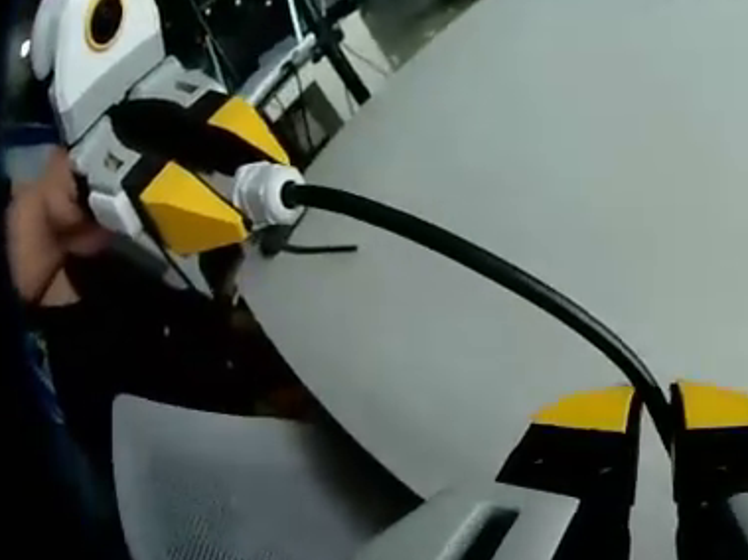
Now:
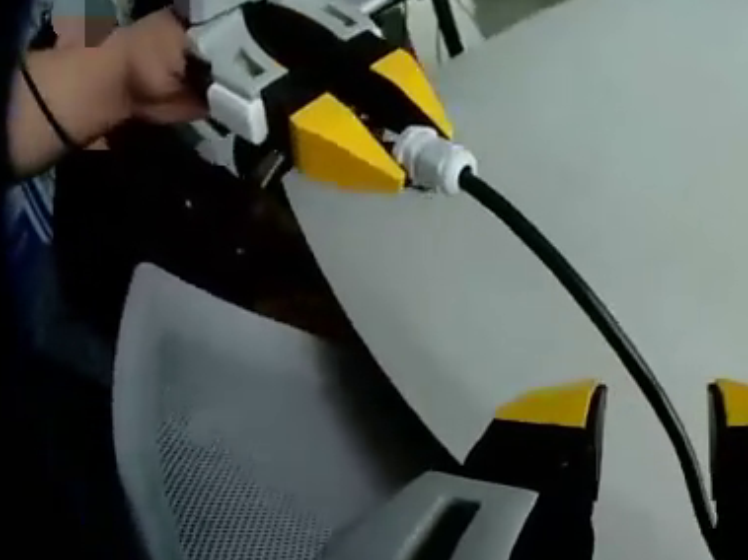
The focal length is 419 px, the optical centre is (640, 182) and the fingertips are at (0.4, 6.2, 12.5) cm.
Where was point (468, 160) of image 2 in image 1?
[290, 175]
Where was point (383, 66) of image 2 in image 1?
[219, 116]
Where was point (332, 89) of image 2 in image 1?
[175, 156]
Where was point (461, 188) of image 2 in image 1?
[296, 205]
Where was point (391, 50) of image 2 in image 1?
[227, 100]
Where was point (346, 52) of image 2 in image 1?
[189, 117]
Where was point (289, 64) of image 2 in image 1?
[142, 148]
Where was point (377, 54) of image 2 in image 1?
[215, 108]
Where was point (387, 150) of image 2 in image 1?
[224, 198]
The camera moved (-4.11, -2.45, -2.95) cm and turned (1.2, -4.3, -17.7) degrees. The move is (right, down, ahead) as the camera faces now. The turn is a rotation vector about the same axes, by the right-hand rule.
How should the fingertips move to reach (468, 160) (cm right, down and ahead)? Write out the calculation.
Match in image 1: (290, 175)
Lens distortion: too large to triangulate
Estimated depth ≈ 13.5 cm
Right of the camera ≈ -5.9 cm
Down from the camera ≈ -0.8 cm
From the fingertips = (right, down, depth) - fingertips = (-5.9, -0.8, 13.5) - (0.4, 6.2, 12.5) = (-6.3, -7.0, 1.0) cm
If I closed now, would that point be between the fingertips? no
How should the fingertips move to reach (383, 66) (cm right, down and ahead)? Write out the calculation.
Match in image 1: (219, 116)
Lens distortion: too large to triangulate
Estimated depth ≈ 14.5 cm
Right of the camera ≈ -10.6 cm
Down from the camera ≈ -4.8 cm
From the fingertips = (right, down, depth) - fingertips = (-10.6, -4.8, 14.5) - (0.4, 6.2, 12.5) = (-11.0, -11.0, 2.0) cm
If I closed now, would that point be between the fingertips? no
